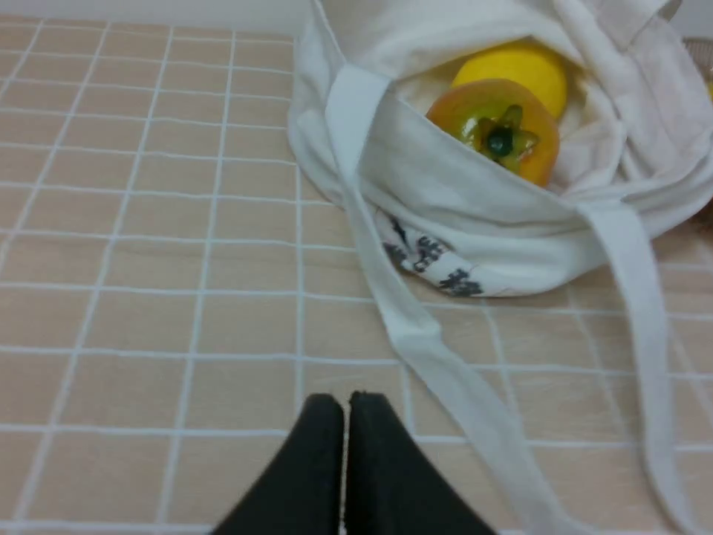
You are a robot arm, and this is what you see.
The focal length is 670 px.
Which is further into the scene, point (199, 408) or point (278, 159)? point (278, 159)
Point (278, 159) and point (1, 293): distance? Use mm. Digits only. 174
How far back from the lens is point (408, 352)? Use mm. Digits only. 293
Quick check: how far is point (199, 408) from point (499, 114)? Use mm. Digits only. 199
Guess how far point (423, 124) is from the lens. Use mm. Digits only. 297
From this vantage point, how far off is point (405, 116)? Use mm. Digits only. 298
